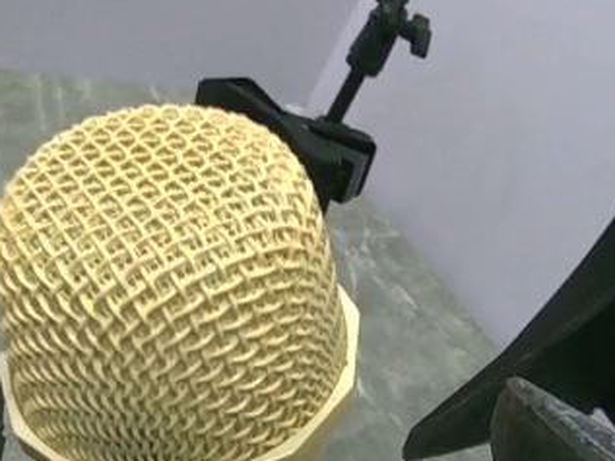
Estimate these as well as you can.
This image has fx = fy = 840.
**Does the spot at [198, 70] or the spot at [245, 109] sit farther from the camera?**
the spot at [198, 70]

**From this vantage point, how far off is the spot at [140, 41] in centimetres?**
77.3 cm

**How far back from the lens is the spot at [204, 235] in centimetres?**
9.3 cm

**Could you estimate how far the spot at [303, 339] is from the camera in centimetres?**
10.0 cm

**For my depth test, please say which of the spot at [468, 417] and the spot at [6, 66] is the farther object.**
the spot at [6, 66]

